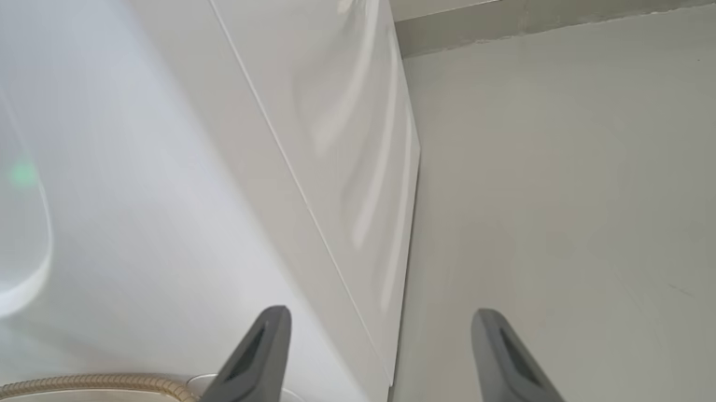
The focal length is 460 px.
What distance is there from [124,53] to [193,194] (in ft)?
0.21

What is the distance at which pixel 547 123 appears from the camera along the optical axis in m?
0.65

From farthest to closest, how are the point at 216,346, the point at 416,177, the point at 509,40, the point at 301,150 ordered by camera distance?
1. the point at 509,40
2. the point at 416,177
3. the point at 216,346
4. the point at 301,150

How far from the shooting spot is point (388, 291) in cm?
42.8

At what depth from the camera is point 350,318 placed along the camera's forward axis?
31.8 cm

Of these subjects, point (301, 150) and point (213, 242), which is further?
point (301, 150)

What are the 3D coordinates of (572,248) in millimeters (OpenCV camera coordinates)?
(228, 51, 483)

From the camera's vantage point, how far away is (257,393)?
0.08m

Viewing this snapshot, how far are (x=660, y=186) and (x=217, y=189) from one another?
1.655 ft

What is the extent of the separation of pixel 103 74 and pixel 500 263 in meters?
0.42

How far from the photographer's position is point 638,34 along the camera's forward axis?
2.484 feet

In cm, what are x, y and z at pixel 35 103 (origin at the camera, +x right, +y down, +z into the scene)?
(-12.7, -3.8, 18.6)

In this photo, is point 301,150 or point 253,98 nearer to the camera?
point 253,98

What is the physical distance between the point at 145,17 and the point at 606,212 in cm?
49.5

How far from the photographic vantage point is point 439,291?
0.49m

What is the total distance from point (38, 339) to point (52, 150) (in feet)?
0.75

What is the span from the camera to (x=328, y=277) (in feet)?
0.94

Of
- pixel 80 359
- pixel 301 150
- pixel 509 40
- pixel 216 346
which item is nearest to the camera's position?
pixel 301 150

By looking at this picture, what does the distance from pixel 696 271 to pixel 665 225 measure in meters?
0.07

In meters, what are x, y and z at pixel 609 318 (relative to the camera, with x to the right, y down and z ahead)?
(0.232, 0.109, 0.412)

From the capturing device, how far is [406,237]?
531mm

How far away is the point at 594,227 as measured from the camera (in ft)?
1.63

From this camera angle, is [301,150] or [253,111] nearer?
[253,111]
